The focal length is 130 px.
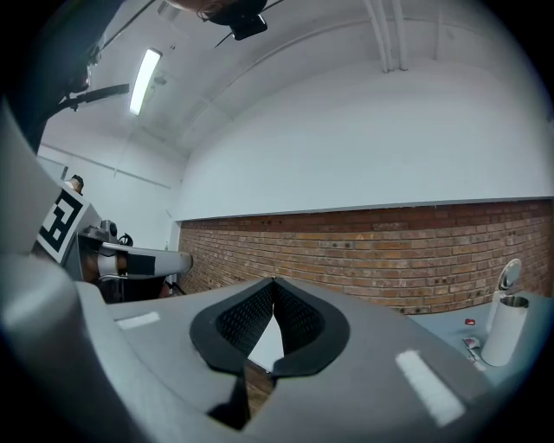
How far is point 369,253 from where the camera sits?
691mm

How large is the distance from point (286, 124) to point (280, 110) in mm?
310

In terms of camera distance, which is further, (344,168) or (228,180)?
(228,180)

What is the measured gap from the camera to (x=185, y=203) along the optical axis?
205.8 cm

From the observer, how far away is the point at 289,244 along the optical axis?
1005 millimetres

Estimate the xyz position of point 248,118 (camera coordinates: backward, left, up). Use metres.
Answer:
(-1.503, 0.374, 1.323)

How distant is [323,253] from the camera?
33.49 inches

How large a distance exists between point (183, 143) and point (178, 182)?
904 mm

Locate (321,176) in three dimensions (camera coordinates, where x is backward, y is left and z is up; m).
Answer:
(-0.819, -0.298, 0.270)

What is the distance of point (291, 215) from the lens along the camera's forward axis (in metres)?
1.048

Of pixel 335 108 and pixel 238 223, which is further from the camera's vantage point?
pixel 238 223

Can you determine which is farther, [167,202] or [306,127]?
[167,202]

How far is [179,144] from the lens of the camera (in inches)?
91.21

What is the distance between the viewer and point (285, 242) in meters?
1.029

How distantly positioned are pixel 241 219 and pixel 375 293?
129.7 centimetres

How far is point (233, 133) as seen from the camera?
64.39 inches

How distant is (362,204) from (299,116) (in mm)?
977

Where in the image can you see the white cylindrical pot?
(501,337)
